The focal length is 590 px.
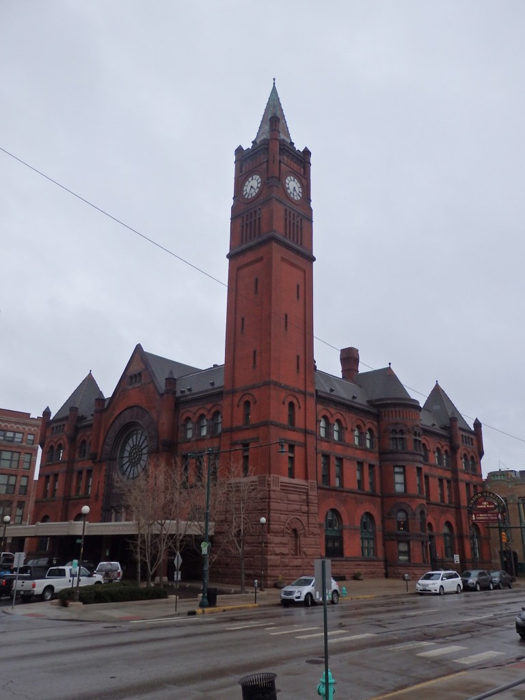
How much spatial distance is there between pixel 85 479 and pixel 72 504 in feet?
10.5

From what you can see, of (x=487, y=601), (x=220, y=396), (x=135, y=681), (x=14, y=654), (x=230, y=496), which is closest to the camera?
(x=135, y=681)

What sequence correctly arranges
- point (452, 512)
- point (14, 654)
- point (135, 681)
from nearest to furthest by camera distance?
1. point (135, 681)
2. point (14, 654)
3. point (452, 512)

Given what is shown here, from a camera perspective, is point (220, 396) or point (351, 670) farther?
point (220, 396)

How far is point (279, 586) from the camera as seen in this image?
37875 mm

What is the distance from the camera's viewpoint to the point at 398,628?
19609 mm

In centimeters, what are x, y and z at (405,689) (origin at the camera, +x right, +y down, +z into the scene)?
(261, 623, 1074)

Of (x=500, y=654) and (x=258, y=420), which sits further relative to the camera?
(x=258, y=420)

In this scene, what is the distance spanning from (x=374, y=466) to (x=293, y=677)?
42989mm

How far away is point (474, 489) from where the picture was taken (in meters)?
67.4

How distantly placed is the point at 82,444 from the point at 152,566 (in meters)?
21.8

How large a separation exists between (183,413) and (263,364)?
11049 mm

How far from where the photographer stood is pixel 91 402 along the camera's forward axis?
6644cm

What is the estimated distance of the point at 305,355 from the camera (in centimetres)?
4612

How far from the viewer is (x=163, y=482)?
40969 millimetres

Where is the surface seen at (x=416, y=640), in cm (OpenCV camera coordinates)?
(449, 846, 1706)

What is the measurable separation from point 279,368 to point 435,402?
110ft

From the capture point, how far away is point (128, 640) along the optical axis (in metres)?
17.0

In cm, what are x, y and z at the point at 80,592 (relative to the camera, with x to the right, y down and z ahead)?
(-832, 1106, 2673)

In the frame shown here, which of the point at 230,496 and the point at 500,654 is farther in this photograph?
the point at 230,496

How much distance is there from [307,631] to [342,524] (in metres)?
29.9

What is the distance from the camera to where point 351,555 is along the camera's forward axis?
156ft

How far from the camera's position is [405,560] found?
50.8m
